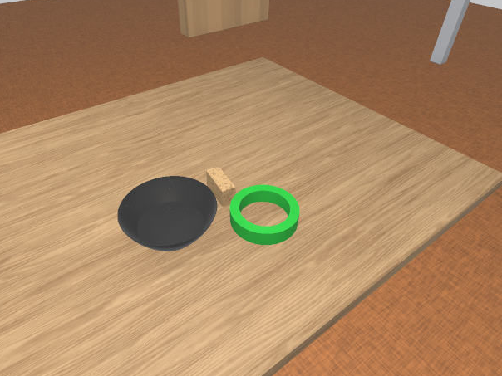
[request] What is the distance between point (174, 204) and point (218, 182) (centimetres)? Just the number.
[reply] 7.6
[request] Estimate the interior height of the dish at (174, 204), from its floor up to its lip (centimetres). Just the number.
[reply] 3.6
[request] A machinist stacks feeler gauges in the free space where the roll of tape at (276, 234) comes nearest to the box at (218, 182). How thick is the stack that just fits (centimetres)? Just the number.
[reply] 0.4
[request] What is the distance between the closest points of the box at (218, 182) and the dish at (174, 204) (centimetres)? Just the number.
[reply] 2.0
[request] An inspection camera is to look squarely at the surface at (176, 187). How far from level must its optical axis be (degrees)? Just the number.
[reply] 29
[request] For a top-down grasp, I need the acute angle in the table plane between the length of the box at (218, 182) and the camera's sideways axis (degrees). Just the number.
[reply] 60
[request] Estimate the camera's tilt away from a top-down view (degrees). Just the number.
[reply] 49
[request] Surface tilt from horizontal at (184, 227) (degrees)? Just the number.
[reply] 0
